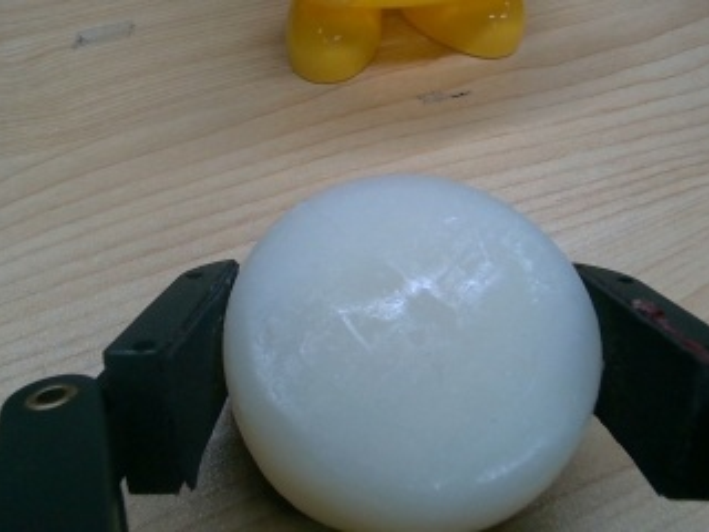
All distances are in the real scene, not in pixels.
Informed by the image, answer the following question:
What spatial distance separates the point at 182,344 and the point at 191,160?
0.090 m

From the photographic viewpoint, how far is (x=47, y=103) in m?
0.156

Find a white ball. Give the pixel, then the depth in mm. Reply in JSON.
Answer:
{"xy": [413, 355], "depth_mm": 74}

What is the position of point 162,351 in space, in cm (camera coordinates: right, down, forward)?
(-2.6, 1.2, 6.5)

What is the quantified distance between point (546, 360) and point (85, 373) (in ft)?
0.322

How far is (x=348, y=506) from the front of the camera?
6.8 cm

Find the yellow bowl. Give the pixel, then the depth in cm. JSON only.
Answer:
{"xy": [475, 25], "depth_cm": 16.9}

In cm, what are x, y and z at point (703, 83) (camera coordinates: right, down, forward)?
(12.8, -6.7, 17.5)

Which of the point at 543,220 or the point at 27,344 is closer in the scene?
the point at 27,344

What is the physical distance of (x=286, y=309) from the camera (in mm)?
78

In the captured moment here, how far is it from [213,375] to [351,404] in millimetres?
26

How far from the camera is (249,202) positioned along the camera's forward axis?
5.40 inches

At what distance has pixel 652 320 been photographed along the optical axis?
75 millimetres

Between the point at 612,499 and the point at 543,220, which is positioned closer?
the point at 612,499

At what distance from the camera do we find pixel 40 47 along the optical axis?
0.561 ft

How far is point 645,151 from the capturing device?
0.155 metres

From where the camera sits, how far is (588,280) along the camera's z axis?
0.089 meters

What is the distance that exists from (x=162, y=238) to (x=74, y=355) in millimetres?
36

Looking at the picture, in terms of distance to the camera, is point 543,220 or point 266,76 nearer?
point 543,220
